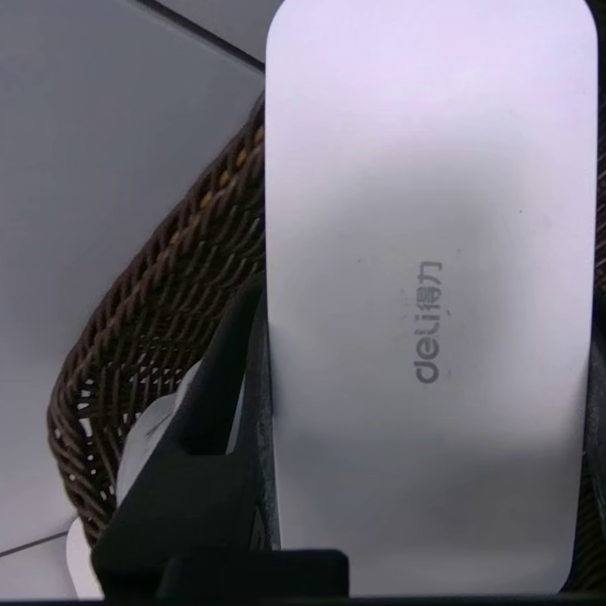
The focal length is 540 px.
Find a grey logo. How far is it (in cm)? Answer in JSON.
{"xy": [427, 293], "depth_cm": 10.8}
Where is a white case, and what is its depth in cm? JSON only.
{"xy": [432, 95], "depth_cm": 10.2}
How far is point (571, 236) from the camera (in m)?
0.105
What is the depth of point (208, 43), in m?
0.170
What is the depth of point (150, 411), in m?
0.221
